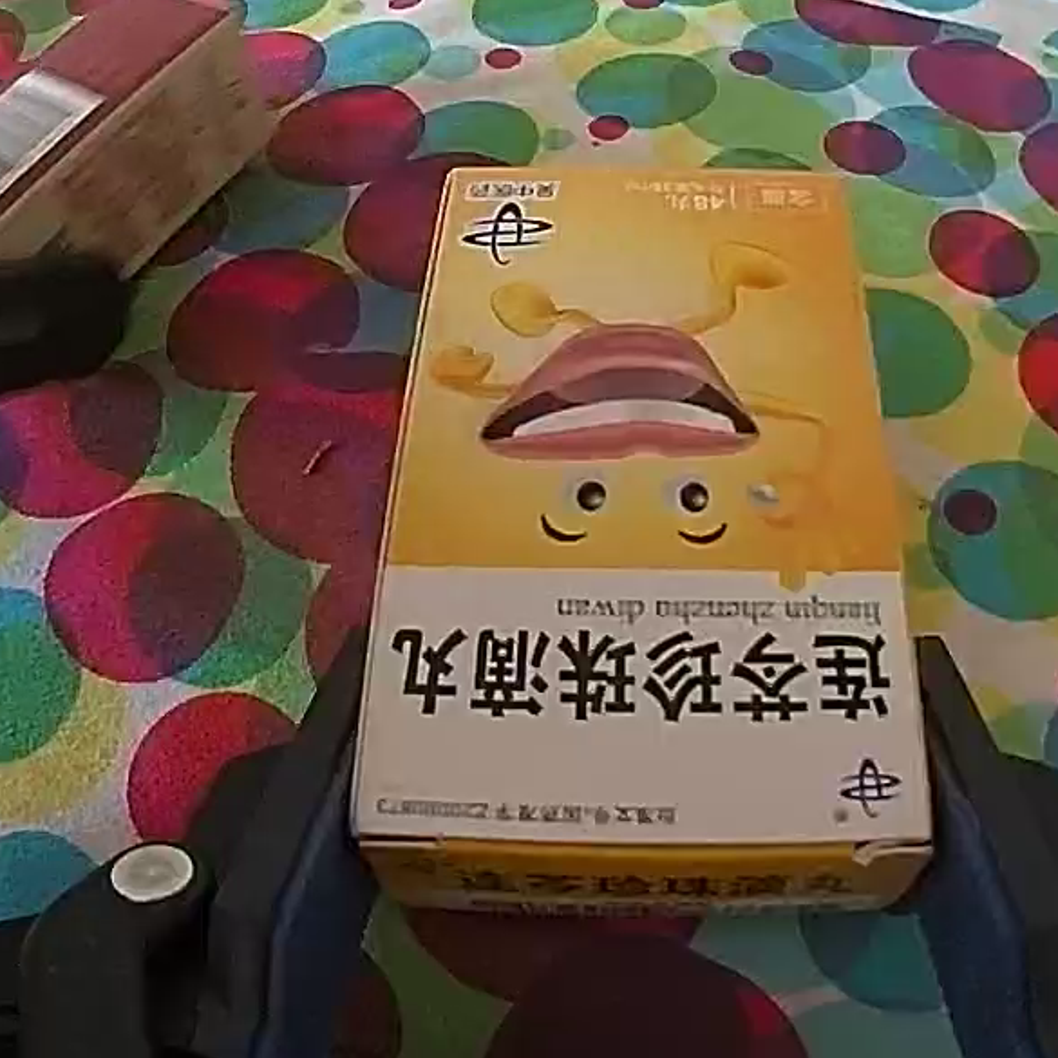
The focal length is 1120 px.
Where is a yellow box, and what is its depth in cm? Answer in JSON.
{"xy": [639, 512], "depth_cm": 10.9}
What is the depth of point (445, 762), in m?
0.09
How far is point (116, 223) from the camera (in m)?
0.16
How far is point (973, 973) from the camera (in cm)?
7.7
